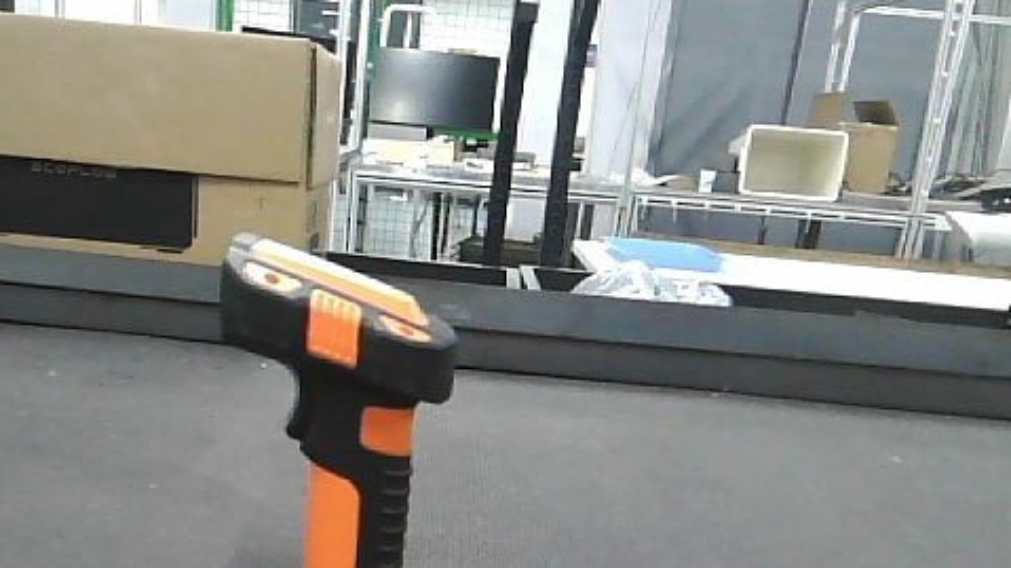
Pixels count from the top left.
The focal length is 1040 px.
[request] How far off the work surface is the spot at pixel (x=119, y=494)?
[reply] 0.0 inches
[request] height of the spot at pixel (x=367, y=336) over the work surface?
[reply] 6.1 inches
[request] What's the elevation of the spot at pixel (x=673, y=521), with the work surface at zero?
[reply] 0.0 inches
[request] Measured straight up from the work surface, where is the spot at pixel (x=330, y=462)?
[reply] 3.8 inches
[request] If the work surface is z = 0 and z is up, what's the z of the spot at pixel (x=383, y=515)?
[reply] 2.9 inches
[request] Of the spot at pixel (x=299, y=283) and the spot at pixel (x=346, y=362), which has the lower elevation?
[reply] the spot at pixel (x=346, y=362)
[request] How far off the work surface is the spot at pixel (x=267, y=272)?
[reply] 6.9 inches
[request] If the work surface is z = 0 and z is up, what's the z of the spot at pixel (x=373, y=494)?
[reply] 3.3 inches
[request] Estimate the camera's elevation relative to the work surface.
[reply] 9.5 inches
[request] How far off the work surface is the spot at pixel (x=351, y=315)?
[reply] 6.4 inches
